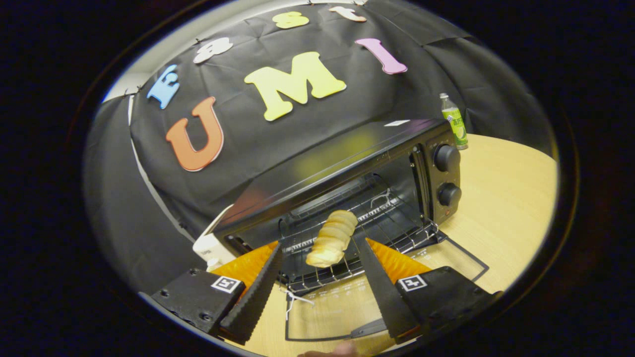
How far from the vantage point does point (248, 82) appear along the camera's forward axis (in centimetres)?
47.9

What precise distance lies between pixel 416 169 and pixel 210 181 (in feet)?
2.229

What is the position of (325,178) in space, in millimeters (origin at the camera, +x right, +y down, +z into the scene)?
(3, -3, 152)

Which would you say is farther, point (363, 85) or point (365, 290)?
point (363, 85)

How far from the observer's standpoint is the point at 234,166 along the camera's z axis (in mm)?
540

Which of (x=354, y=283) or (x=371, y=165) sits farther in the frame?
(x=354, y=283)

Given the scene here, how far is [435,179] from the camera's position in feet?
0.547

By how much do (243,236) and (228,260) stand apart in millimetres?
101

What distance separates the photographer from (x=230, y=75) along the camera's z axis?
45.3 centimetres

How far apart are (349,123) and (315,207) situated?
15.11 inches

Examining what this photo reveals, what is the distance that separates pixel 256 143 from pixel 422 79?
881mm

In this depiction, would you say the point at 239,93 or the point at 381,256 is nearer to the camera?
the point at 381,256

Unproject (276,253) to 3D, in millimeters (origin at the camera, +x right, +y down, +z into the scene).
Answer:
(-40, 73, 122)

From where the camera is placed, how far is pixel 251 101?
502mm

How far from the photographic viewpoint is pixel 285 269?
214mm

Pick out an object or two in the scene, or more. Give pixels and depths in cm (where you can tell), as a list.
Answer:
- glass door [348,297]
- bench [505,198]
- bread roll [332,237]: 18.3 cm
- toaster oven [348,164]: 15.8 cm
- green bottle [454,121]

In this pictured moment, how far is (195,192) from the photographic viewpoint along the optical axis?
1.748 feet

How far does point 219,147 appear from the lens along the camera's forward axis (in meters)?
0.517
